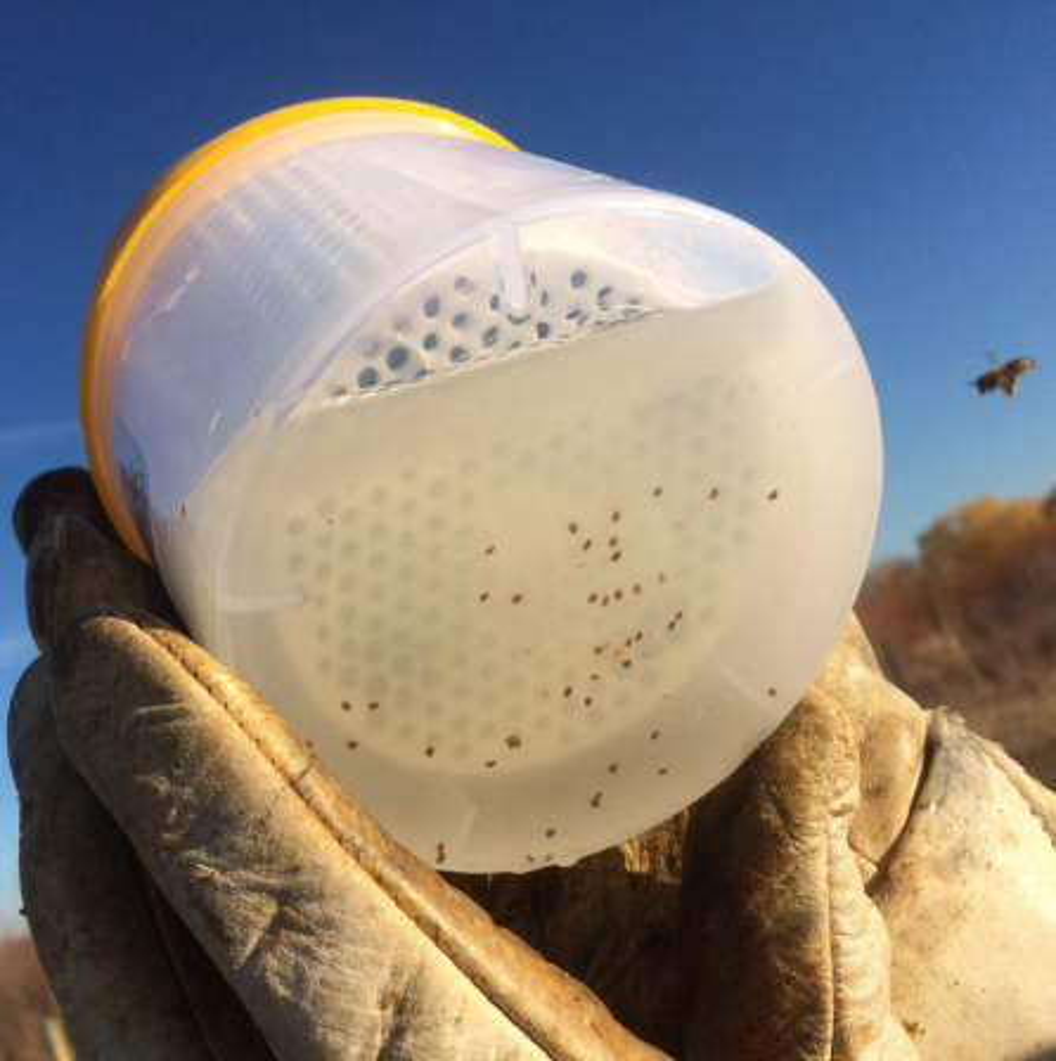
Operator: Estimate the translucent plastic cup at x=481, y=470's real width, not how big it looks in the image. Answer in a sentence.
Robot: The estimated width of the translucent plastic cup at x=481, y=470 is 0.103 m.
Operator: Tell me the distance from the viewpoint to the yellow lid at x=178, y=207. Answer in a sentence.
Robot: The yellow lid at x=178, y=207 lies at roughly 0.210 m from the camera.
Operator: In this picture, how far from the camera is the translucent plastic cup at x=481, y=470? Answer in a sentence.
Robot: Looking through the camera, the translucent plastic cup at x=481, y=470 is about 0.187 m away.
